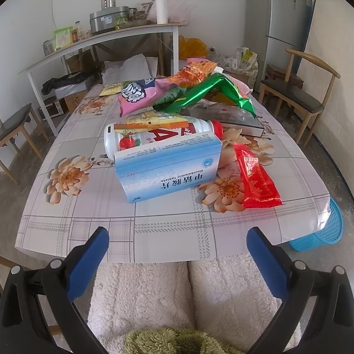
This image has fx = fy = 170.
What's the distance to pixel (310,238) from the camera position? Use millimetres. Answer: That's 470 mm.
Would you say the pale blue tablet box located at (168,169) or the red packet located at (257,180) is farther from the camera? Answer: The red packet is deeper.
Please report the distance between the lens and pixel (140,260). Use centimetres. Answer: That's 18.0 cm.
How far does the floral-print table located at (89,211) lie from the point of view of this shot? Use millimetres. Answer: About 220 mm.
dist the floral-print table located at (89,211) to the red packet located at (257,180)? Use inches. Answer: Best guess: 10.0 in.
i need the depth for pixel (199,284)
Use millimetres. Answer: Estimated at 191 mm.
